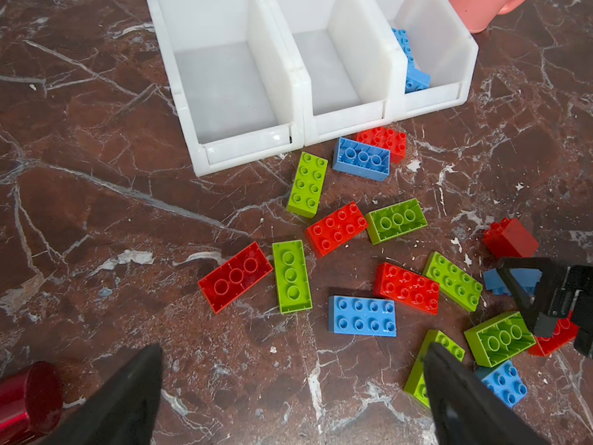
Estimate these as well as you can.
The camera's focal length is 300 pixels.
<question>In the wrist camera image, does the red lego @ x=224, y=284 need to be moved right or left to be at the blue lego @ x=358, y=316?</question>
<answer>right</answer>
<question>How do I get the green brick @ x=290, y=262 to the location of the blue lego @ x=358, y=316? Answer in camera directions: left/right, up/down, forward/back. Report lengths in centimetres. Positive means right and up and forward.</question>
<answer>6.6, -4.6, -1.3</answer>
